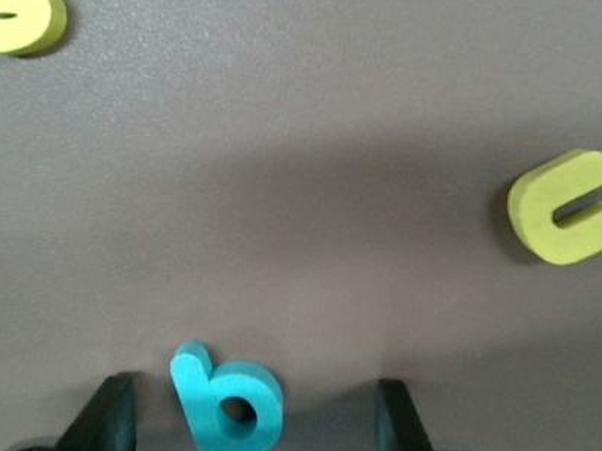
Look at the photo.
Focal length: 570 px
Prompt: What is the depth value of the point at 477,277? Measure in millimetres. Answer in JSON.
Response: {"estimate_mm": 145}

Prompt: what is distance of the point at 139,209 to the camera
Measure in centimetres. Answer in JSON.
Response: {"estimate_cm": 14.4}

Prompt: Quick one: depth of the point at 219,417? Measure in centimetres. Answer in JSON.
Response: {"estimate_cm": 14.7}

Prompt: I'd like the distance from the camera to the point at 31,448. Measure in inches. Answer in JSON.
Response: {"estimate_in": 6.1}

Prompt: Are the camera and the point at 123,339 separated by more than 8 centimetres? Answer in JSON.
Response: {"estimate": true}

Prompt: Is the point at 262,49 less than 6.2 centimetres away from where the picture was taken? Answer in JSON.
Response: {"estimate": false}

